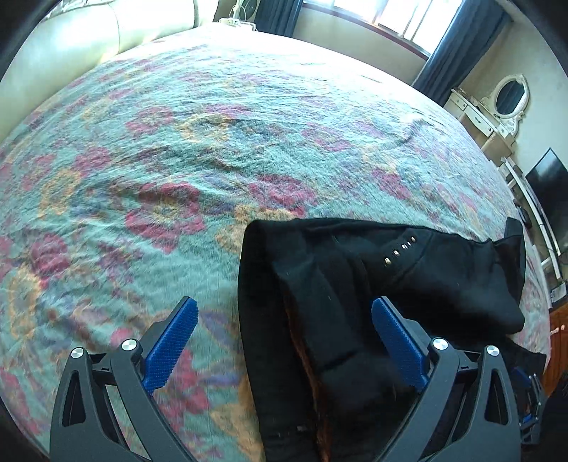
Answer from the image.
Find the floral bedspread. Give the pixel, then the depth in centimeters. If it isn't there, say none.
177,149, 21.0 centimetres

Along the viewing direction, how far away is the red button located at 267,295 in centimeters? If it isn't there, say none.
none

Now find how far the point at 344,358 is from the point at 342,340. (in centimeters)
1.2 centimetres

